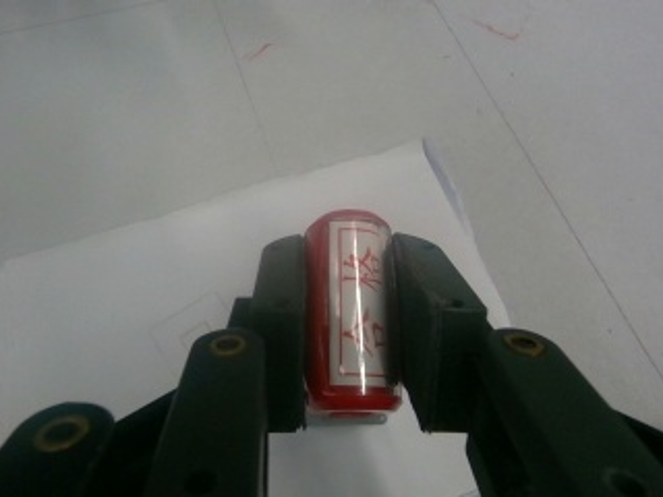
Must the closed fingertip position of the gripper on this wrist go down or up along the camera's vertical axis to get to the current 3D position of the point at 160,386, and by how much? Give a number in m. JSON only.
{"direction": "down", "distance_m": 0.033}

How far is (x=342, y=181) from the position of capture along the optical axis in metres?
0.16

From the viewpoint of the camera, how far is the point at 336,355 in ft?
0.29

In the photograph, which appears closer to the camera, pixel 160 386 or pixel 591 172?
pixel 160 386

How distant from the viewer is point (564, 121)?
179 mm

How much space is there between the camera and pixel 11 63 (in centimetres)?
16.8

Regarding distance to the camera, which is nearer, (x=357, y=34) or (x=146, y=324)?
(x=146, y=324)

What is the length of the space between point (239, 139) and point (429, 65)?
8.4cm

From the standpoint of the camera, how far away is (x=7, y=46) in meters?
0.17

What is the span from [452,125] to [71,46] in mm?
154

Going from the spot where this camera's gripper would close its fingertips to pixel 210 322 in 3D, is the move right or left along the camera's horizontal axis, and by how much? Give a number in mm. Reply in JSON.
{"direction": "left", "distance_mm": 40}

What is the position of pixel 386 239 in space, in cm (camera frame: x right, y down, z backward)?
(1.2, -0.2, -10.3)

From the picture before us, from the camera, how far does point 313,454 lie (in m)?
0.12

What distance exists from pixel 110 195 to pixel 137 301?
1.63 inches

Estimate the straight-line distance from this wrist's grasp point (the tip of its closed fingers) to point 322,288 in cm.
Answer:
1.9

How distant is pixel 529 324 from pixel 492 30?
12.8cm

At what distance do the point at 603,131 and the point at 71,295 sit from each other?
20.0 centimetres

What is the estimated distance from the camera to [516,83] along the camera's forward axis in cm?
18.5

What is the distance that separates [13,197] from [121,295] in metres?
0.06

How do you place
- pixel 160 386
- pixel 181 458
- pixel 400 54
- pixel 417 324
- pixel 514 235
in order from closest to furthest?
pixel 181 458 < pixel 417 324 < pixel 160 386 < pixel 514 235 < pixel 400 54

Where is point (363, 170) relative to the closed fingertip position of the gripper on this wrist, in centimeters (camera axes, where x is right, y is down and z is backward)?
(0.8, -3.4, -4.6)

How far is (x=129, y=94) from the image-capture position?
0.550ft

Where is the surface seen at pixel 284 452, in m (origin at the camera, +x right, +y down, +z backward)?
(-0.013, 0.056, -0.123)

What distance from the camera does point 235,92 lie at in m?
0.17

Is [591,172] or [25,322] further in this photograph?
[591,172]

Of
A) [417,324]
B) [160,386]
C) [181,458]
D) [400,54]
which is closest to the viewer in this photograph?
[181,458]

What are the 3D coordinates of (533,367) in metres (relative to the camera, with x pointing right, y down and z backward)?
(0.029, 0.017, -0.067)
